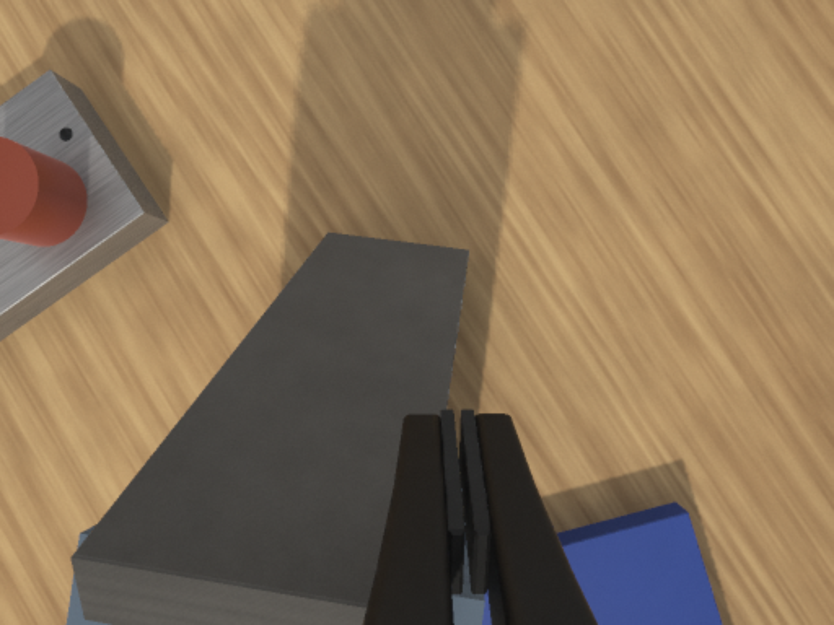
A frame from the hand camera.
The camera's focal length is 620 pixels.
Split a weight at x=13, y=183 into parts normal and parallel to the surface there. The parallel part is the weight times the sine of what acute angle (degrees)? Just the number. 0
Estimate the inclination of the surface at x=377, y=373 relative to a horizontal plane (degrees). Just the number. 62
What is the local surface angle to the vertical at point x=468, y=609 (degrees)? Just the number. 90
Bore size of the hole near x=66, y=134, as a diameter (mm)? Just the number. 6
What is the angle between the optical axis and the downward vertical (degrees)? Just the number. 4
